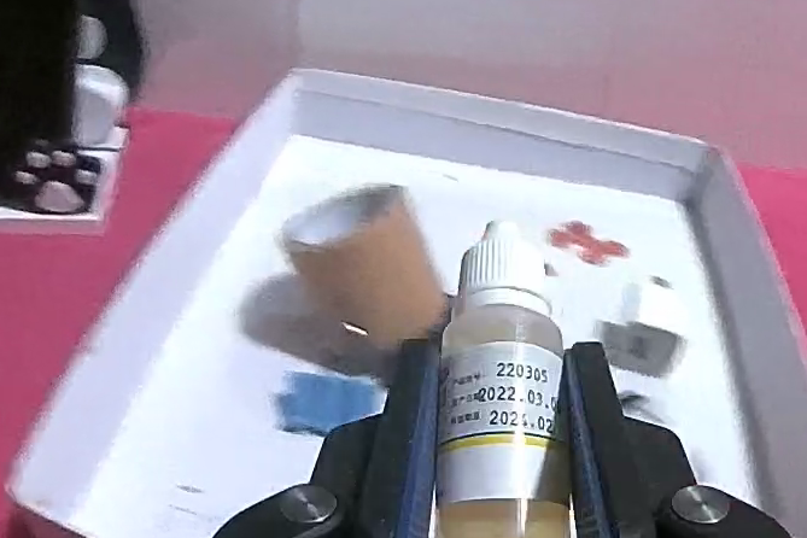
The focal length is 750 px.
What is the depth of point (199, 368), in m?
0.267
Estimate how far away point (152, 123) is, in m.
0.415
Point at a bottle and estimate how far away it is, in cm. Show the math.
Pixel: (502, 402)
Endpoints: (439, 402), (560, 397)
Apparent size = √((560 − 439)² + (402 − 397)²) = 121 px
True size ≈ 1.8 cm
Depth = focal length × true size ÷ apparent size = 750 × 1.8 ÷ 121 = 11.2 cm
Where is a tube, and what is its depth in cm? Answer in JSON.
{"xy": [361, 257], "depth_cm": 25.8}
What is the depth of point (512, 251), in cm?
12.9
